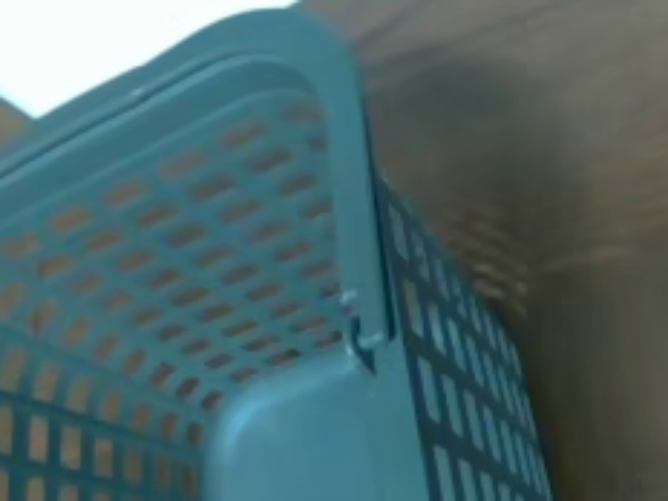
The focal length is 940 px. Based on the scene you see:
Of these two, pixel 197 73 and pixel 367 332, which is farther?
pixel 197 73

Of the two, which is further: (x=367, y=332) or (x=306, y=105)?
(x=306, y=105)

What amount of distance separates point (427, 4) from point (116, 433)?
1.300 ft

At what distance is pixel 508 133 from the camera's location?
25.29 inches

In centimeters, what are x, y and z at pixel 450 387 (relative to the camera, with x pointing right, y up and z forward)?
(4.7, -5.4, 36.9)

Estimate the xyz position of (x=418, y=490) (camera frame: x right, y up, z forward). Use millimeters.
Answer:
(26, -72, 281)

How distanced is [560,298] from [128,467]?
11.12 inches

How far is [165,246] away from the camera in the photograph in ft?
1.639

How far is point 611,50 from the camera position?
0.622m

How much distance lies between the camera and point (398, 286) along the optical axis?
321 mm

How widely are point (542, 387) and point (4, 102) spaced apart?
57.8 centimetres

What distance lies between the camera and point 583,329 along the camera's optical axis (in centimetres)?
55.6

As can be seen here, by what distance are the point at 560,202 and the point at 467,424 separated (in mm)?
263

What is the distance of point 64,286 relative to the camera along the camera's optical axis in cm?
52.1

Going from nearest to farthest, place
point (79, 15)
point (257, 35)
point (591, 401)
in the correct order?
1. point (257, 35)
2. point (591, 401)
3. point (79, 15)

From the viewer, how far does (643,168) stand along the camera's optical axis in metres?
0.575

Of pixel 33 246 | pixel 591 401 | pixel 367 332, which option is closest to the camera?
pixel 367 332

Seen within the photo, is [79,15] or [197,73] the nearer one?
[197,73]

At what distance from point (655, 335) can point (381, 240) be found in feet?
0.928

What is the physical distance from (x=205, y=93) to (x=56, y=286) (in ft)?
0.548

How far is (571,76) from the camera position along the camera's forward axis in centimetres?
63.2

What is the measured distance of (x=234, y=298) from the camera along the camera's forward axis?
1.792ft

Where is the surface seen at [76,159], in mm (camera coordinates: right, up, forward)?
(-115, 41, 442)
